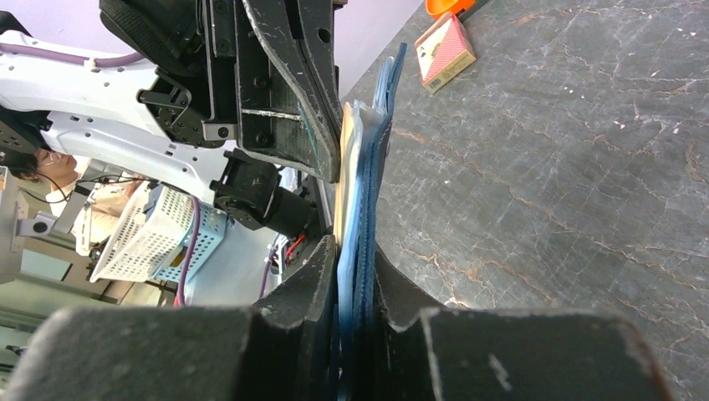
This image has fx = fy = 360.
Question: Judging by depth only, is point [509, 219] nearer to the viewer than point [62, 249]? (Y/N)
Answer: Y

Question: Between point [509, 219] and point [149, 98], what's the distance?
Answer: 31.2 cm

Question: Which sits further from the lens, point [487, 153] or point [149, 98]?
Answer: point [487, 153]

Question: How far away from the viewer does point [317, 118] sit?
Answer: 15.5 cm

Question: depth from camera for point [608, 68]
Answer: 28.4 cm

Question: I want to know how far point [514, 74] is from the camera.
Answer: 36.0 cm

